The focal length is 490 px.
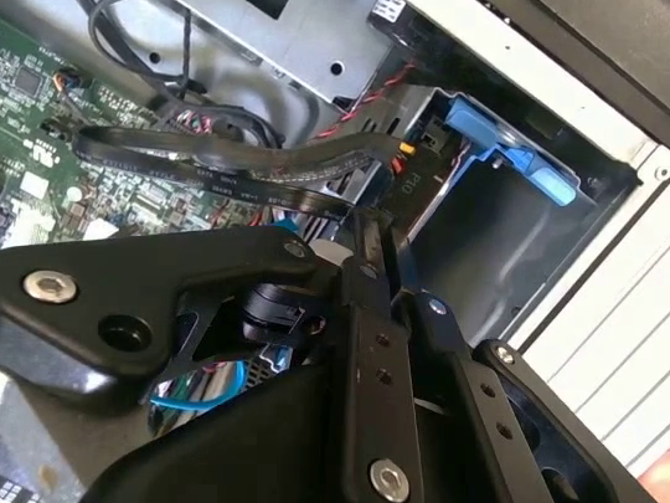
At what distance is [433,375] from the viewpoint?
10.4 centimetres

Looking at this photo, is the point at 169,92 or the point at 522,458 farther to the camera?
the point at 169,92

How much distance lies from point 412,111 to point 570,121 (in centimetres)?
4.8

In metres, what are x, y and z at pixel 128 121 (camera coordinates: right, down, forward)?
(-0.118, -0.074, 0.285)

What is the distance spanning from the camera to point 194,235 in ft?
0.334

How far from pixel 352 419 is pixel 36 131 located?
0.291 m

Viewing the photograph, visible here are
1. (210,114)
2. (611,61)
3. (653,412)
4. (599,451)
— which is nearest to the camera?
(599,451)

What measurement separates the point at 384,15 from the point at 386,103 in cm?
4.0

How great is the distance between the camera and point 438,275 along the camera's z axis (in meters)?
0.247

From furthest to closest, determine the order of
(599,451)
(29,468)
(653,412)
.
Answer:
(653,412)
(599,451)
(29,468)

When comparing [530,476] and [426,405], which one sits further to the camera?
[426,405]

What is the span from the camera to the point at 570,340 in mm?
349

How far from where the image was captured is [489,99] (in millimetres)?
153

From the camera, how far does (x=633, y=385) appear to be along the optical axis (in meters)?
0.363

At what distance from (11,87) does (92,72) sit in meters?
0.044

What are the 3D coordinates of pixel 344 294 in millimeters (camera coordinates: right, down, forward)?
(2, 10, 110)

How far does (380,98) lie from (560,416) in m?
0.141

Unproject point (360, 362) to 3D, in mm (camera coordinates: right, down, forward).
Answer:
(5, 19, 86)

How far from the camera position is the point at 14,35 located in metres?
0.272

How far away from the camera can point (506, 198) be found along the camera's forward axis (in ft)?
0.744

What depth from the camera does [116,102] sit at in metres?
0.282

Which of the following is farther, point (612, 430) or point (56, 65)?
point (612, 430)

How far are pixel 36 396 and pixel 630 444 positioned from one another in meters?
0.446
